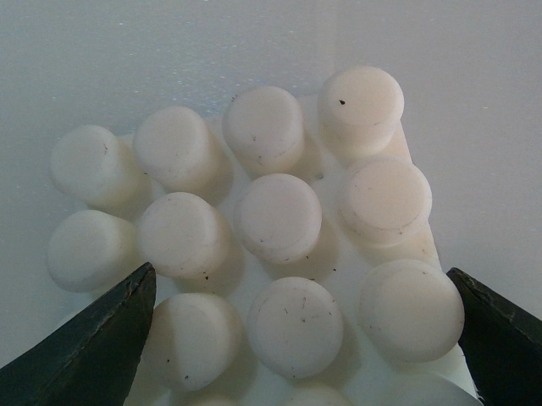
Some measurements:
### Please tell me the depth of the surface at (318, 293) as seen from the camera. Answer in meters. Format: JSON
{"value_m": 0.09}

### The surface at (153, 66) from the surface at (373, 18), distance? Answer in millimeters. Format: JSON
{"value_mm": 99}

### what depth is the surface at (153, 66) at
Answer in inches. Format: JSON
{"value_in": 6}

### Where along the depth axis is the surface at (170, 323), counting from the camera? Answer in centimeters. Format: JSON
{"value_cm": 9}

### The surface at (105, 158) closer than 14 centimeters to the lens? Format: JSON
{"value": true}

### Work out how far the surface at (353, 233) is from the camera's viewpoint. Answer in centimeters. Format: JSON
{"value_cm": 11}

